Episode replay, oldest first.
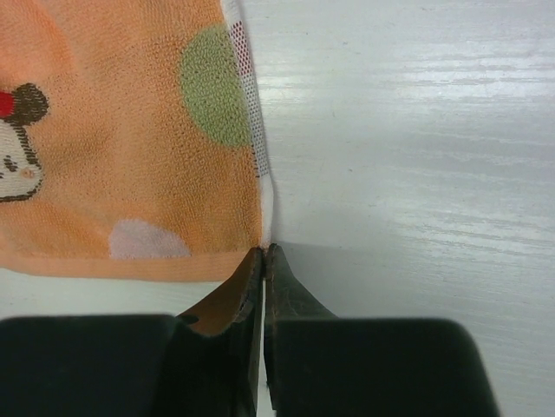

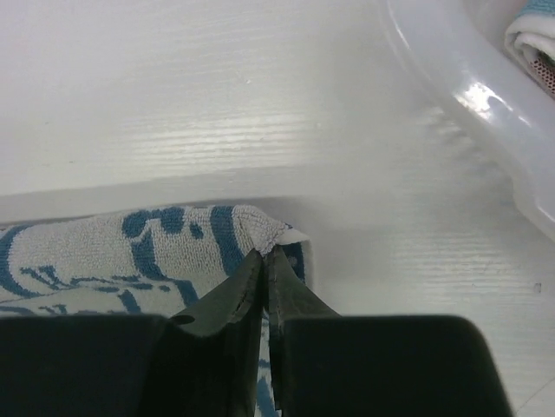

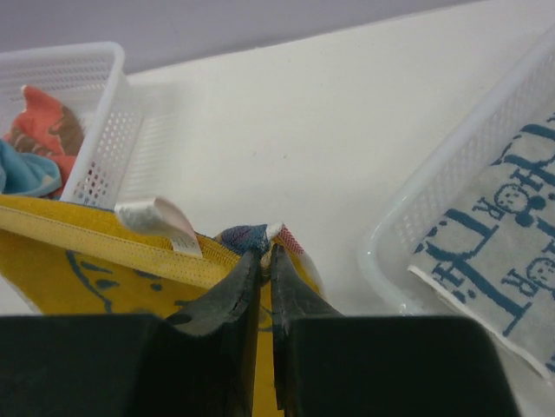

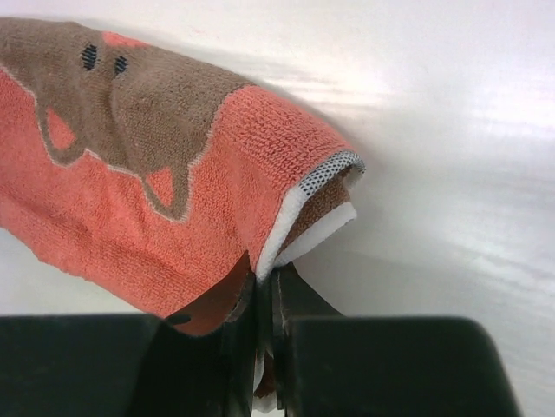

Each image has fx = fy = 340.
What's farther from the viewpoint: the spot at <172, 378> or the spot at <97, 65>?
The spot at <97, 65>.
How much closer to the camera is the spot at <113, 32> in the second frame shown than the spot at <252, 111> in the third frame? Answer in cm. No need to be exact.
29 cm.
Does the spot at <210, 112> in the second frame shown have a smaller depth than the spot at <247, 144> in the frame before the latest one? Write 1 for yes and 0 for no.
1
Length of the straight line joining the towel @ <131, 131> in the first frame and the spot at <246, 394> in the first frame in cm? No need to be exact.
Around 11 cm.
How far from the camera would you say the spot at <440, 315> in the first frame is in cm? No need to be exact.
Around 14 cm.
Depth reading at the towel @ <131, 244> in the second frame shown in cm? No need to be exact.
Around 17 cm.
